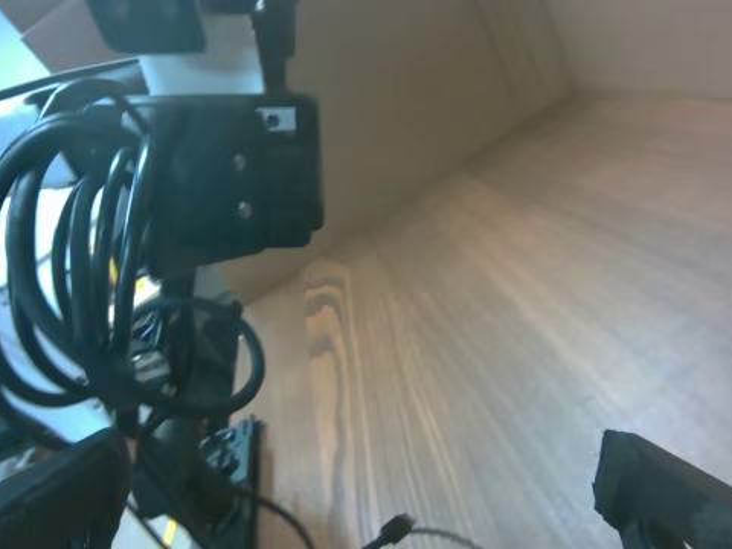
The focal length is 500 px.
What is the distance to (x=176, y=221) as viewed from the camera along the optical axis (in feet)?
0.645

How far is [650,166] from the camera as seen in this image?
60.7 centimetres

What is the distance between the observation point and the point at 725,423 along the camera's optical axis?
33.5 cm

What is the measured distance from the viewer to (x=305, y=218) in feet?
0.750

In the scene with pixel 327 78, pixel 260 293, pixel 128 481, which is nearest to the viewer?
pixel 128 481

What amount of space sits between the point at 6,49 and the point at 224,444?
6.670 ft

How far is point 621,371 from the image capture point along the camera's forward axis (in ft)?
1.352

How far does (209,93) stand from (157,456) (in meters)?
0.358

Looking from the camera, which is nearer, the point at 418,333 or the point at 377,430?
the point at 377,430

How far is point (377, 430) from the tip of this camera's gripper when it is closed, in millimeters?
446

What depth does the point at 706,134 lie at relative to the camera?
0.590m

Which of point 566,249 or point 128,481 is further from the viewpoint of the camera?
point 566,249

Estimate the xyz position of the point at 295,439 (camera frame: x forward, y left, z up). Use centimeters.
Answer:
(59.0, 8.4, -19.7)

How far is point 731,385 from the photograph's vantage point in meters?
0.352

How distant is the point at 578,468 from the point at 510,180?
0.521 metres

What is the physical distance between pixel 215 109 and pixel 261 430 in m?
0.524

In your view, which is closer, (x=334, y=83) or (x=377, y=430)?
(x=377, y=430)

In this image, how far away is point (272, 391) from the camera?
70.8 cm

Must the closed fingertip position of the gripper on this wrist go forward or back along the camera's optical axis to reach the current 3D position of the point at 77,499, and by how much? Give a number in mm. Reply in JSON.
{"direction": "back", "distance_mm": 17}

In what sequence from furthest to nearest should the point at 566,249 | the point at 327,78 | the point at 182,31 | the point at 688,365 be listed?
1. the point at 327,78
2. the point at 566,249
3. the point at 688,365
4. the point at 182,31

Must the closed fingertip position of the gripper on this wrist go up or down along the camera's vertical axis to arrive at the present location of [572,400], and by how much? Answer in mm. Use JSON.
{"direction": "down", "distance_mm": 72}

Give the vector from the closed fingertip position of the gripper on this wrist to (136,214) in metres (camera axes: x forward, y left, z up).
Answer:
(0.070, 0.077, 0.055)

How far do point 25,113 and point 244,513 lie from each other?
41.4cm

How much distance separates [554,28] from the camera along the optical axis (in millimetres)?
874

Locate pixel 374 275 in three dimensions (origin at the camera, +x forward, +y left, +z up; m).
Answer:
(0.801, -0.014, -0.001)

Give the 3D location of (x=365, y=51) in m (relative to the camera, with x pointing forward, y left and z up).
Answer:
(0.852, 0.001, 0.387)

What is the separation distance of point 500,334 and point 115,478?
47.9cm
